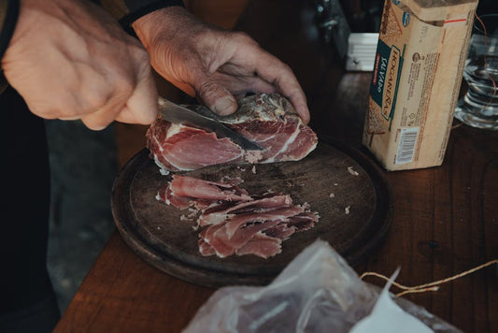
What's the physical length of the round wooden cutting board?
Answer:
About 253 mm, I think.
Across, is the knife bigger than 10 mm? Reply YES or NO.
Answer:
YES
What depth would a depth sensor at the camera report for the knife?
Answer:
It's about 802 mm away.
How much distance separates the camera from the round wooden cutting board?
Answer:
It's roughly 787 mm from the lens.
